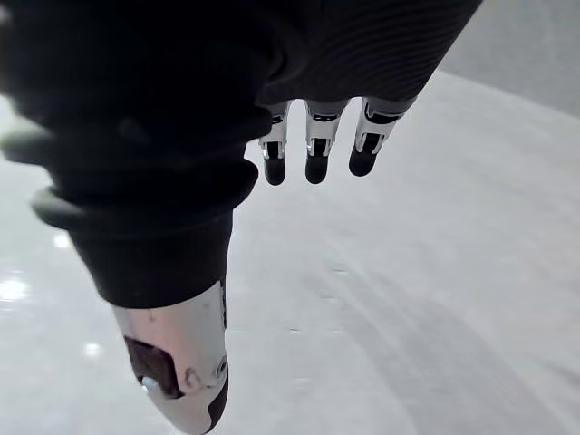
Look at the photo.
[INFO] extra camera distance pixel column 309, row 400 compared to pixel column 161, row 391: 7.1cm
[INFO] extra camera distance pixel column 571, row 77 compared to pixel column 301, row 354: 27.9cm
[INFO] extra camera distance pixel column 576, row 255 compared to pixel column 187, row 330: 18.3cm
